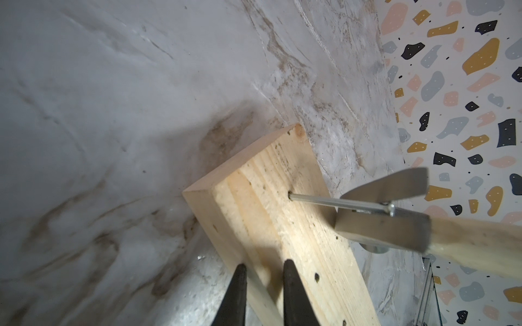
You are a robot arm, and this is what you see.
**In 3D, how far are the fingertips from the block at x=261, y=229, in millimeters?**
25 mm

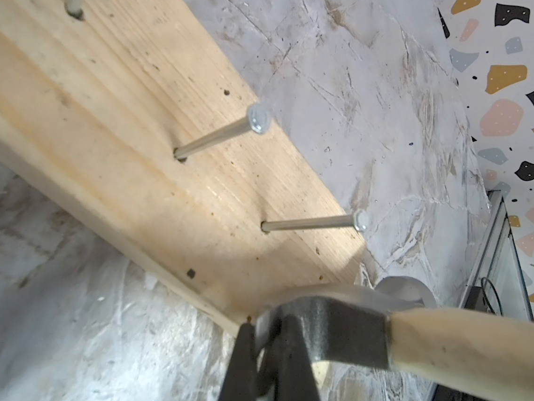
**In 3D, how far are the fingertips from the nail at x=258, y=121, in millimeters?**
62 mm

